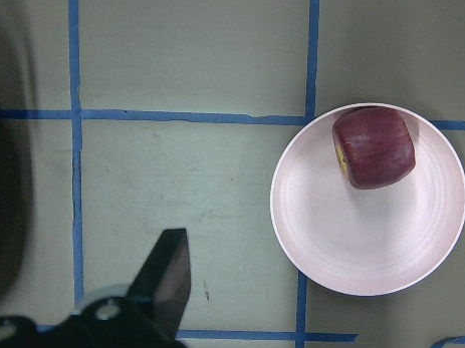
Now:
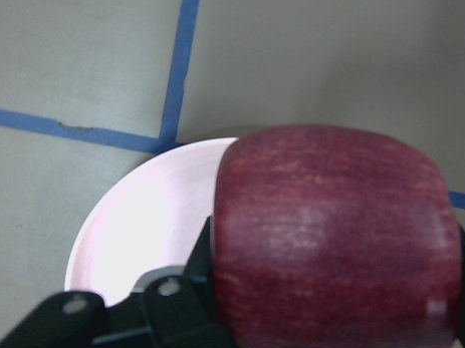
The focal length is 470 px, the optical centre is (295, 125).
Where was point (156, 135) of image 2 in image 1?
[303, 115]
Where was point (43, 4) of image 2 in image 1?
[236, 51]
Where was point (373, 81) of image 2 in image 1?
[421, 64]
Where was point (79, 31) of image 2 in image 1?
[256, 63]
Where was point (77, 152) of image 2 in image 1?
[261, 131]
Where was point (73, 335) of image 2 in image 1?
on the gripper
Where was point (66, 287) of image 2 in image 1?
[270, 204]
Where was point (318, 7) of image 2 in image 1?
[384, 28]
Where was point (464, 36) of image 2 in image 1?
out of view
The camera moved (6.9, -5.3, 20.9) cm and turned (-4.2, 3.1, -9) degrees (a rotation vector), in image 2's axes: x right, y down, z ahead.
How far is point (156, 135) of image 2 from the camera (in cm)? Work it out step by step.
In image 1: (303, 115)
Lens distortion: small
With the camera's turn undone = (303, 115) rotated by (4.2, -3.1, 9) degrees = (282, 80)
Parallax in x = 282 − 156 = 126 px
Pixels from centre = 282 − 295 = -13 px
Depth = (focal length × move right − pixels from centre × move ahead) ÷ parallax = (470 × 6.9 − (-13) × 20.9) ÷ 126 = (3243 − (-271.7)) ÷ 126 = 3514.7 ÷ 126 = 27.9 cm
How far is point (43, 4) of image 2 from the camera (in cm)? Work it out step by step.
In image 1: (236, 51)
Lens distortion: small
With the camera's turn undone = (236, 51) rotated by (4.2, -3.1, 9) degrees = (224, 4)
Parallax in x = 224 − 43 = 181 px
Pixels from centre = 224 − 295 = -71 px
Depth = (focal length × move right − pixels from centre × move ahead) ÷ parallax = (470 × 6.9 − (-71) × 20.9) ÷ 181 = (3243 − (-1483.9)) ÷ 181 = 4726.9 ÷ 181 = 26.1 cm
